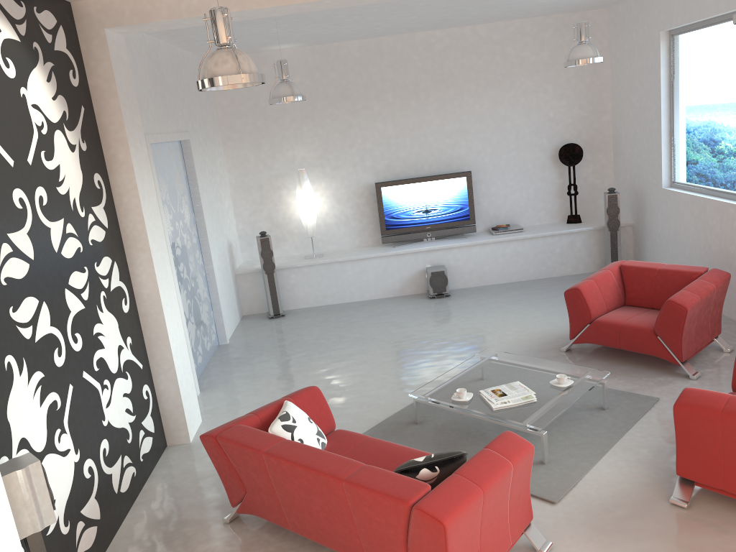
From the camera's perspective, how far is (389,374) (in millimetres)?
6246

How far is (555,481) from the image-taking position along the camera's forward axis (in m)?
4.15

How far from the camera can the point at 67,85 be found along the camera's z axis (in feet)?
14.2

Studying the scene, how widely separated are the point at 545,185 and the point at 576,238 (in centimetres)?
95

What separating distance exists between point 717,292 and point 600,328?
104 cm

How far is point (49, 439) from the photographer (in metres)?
3.54

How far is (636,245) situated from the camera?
8.70m

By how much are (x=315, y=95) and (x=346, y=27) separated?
1557mm

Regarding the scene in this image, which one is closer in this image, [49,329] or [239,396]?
[49,329]

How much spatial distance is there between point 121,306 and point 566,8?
6.62 m

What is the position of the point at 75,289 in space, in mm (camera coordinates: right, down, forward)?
(-1868, 85, 4075)

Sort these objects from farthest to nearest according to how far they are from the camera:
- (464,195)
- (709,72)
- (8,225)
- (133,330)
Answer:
(464,195) → (709,72) → (133,330) → (8,225)

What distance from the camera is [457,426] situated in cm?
504

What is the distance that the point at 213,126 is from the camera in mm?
8594

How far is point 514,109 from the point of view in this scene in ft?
29.3

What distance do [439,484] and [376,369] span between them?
336cm

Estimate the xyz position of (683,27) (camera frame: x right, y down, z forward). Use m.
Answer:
(3.46, -2.72, 6.98)

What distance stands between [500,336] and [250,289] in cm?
368

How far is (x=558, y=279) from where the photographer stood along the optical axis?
8774 millimetres

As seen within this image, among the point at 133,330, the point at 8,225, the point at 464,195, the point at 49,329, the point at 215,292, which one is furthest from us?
the point at 464,195

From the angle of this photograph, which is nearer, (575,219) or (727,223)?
(727,223)

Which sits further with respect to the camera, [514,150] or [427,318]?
[514,150]

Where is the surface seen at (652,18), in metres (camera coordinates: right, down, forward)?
(3.33, -3.01, 7.44)
